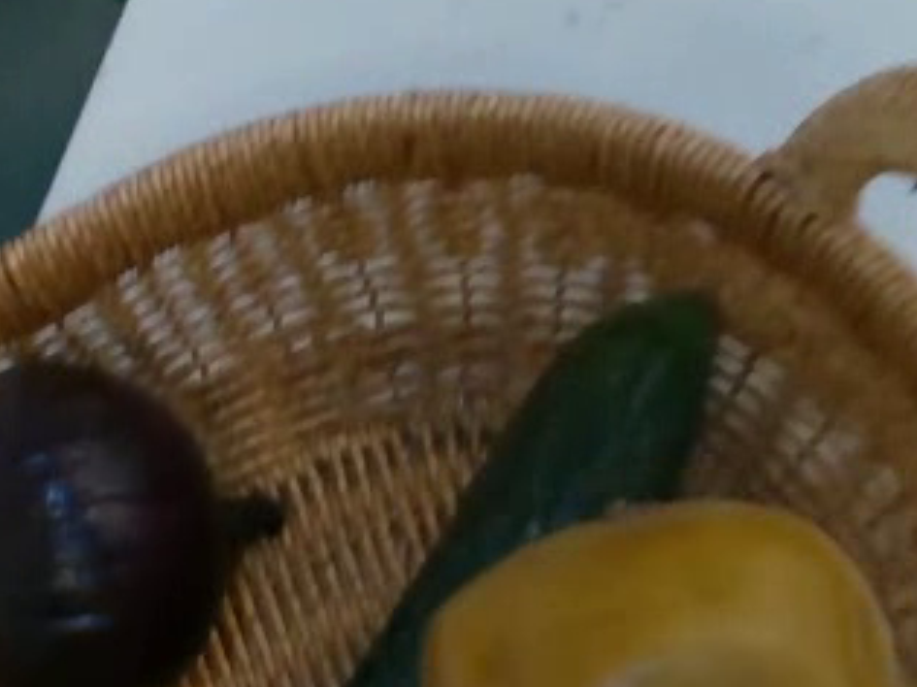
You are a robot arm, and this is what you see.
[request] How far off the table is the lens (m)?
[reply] It's 0.400 meters up.
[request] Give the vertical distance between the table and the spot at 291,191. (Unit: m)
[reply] It's 0.083 meters up.
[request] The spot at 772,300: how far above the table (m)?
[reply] Its height is 0.069 meters.
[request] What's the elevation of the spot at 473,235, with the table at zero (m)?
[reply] Its height is 0.064 meters.
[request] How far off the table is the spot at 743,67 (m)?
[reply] It's 0.000 meters up.
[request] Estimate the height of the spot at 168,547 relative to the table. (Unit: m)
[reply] It's 0.082 meters up.
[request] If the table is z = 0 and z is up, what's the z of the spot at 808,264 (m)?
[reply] Its height is 0.084 meters.
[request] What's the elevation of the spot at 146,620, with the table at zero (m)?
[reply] It's 0.078 meters up.
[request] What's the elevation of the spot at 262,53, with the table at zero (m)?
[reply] It's 0.000 meters up.
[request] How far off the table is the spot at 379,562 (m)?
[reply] It's 0.027 meters up.
